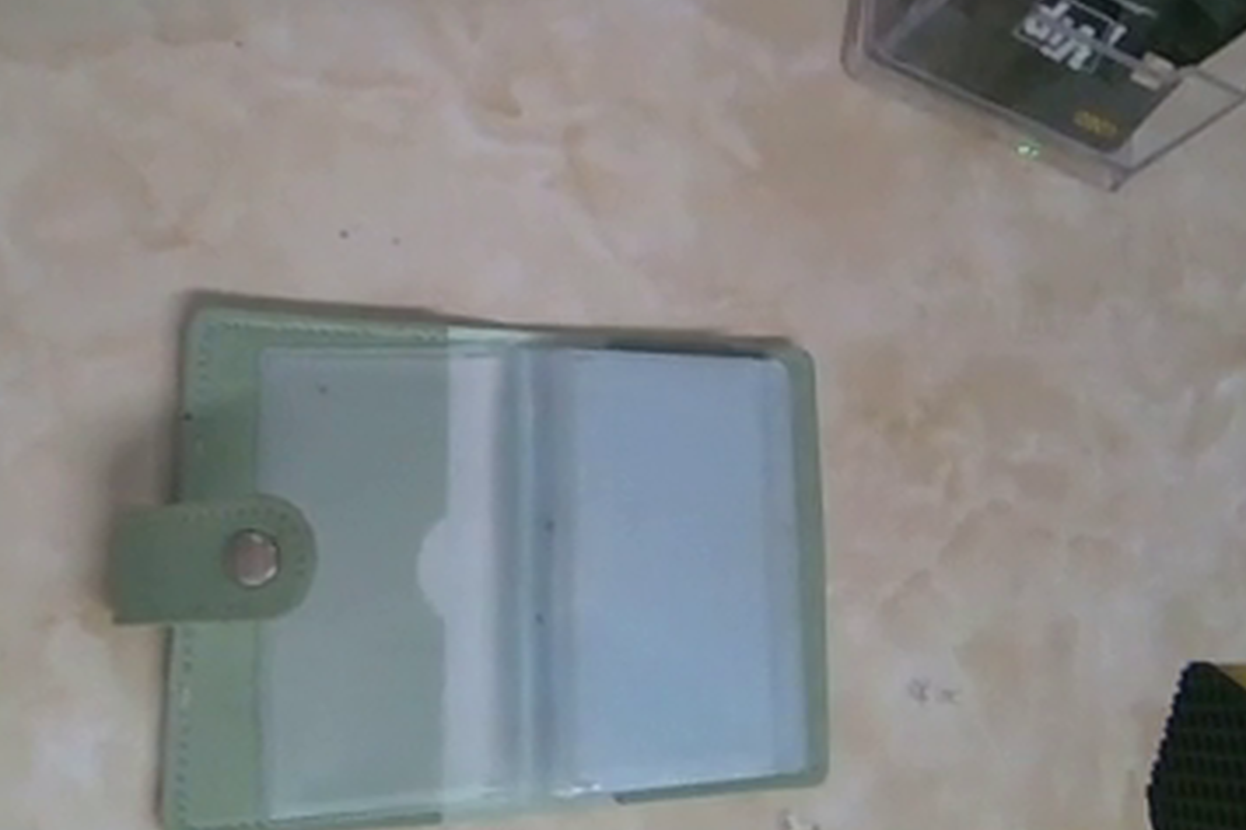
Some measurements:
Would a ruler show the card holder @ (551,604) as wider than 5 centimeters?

yes

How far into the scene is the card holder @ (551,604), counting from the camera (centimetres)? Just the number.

30.3

